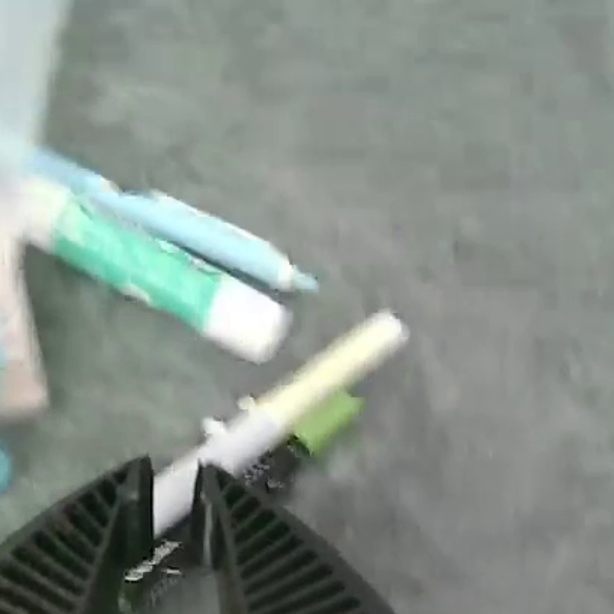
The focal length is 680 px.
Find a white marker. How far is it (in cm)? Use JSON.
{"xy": [372, 342], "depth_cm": 21.8}
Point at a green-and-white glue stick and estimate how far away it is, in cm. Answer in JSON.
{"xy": [145, 267], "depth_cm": 19.3}
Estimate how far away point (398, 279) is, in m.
0.238
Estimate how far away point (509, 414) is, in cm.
23.7
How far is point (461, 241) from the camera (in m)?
0.253
